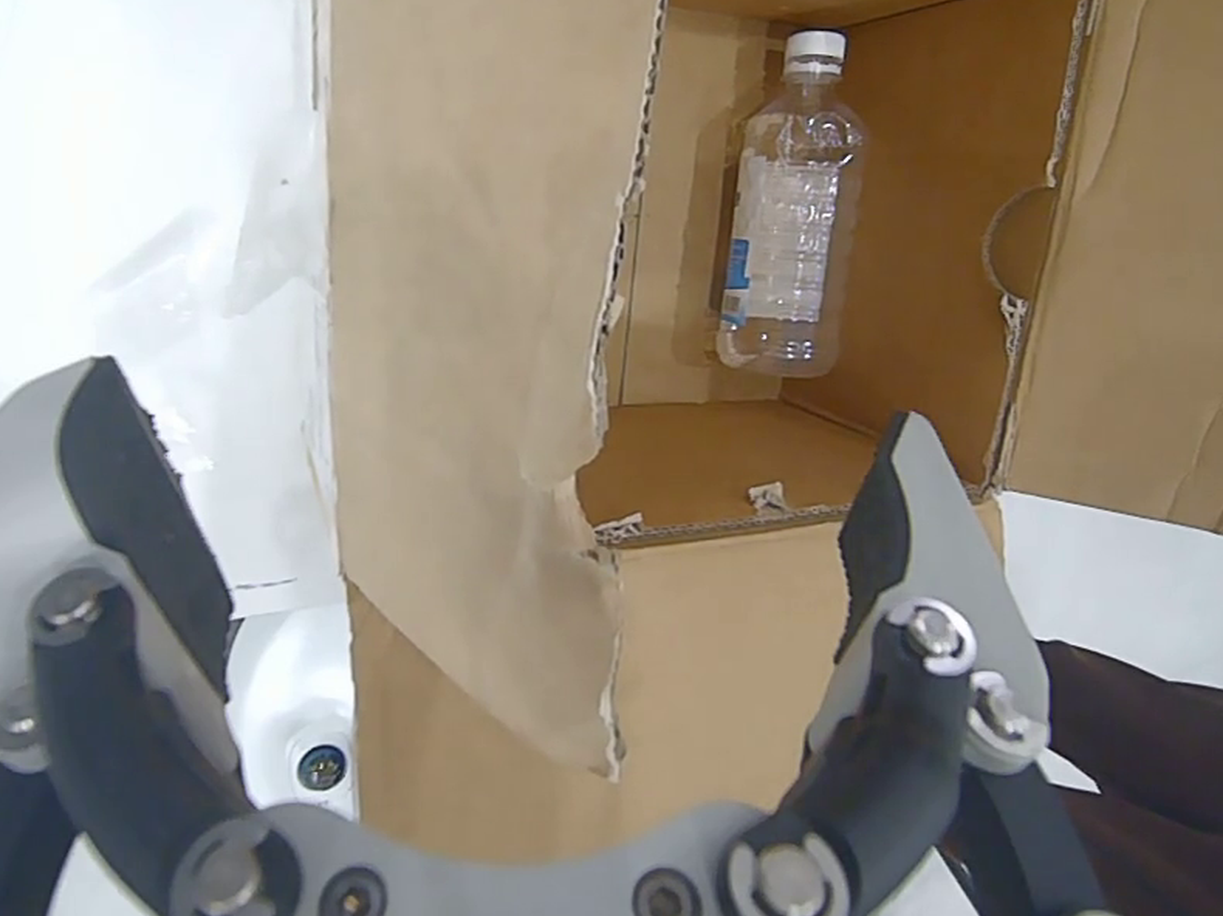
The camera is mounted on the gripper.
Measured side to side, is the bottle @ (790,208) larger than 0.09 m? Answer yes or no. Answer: No.
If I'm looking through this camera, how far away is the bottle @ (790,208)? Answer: ~0.391 m.
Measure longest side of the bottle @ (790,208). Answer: ~0.188 m.
